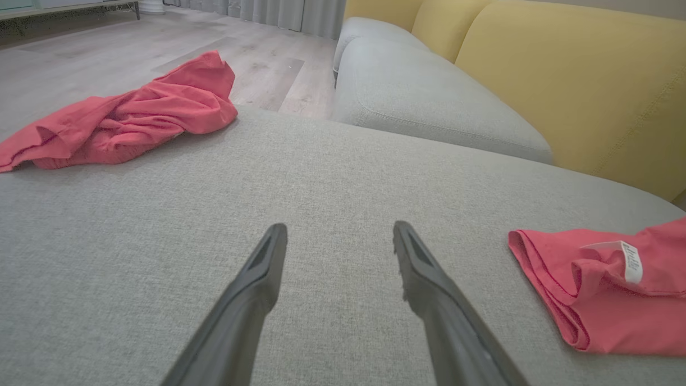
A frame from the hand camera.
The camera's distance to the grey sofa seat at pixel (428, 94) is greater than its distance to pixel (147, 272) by five hundred sixty-three millimetres.
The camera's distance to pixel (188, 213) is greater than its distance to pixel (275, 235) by one hundred twenty-nine millimetres.
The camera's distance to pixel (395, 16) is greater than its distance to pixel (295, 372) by two thousand three hundred twenty-nine millimetres.
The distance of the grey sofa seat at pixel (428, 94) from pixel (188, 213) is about six hundred eighty-five millimetres.
